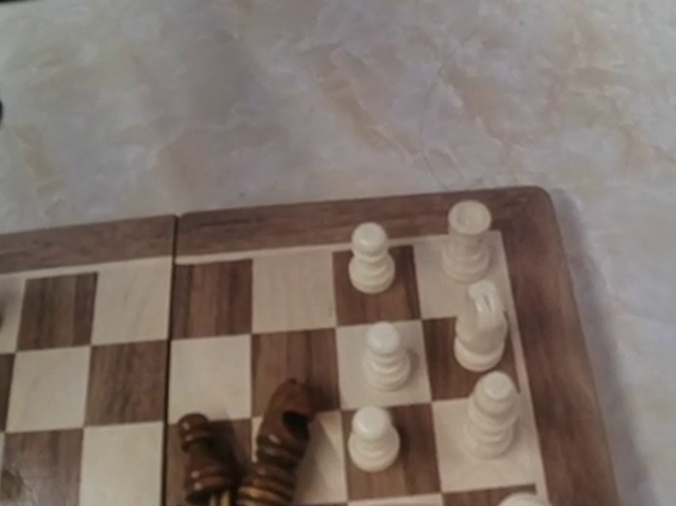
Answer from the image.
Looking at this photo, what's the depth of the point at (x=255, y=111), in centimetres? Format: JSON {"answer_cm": 36.4}
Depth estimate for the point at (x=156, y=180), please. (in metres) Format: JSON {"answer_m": 0.348}
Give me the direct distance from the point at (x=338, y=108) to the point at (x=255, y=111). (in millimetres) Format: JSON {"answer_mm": 38}
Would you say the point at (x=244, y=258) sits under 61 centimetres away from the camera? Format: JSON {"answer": true}
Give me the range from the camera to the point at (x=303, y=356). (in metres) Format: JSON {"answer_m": 0.270}
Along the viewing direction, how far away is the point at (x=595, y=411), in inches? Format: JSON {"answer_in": 9.9}
